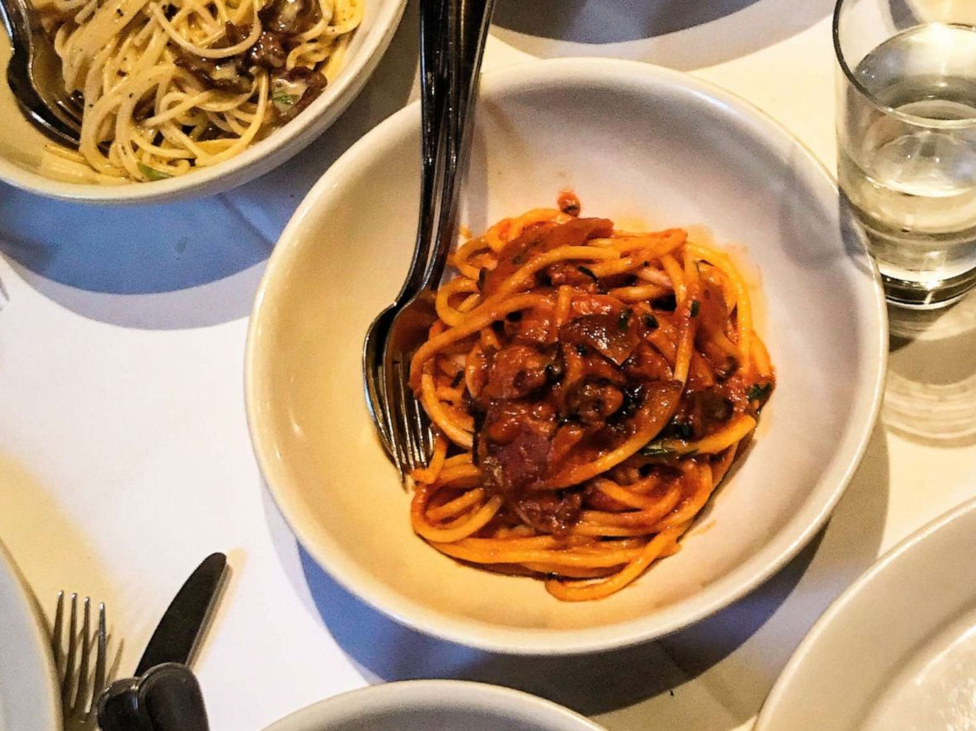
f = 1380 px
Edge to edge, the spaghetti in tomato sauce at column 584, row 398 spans 13.2 cm.
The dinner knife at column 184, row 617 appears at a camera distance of 49.9 cm.
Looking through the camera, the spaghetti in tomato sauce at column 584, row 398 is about 47.9 cm away.
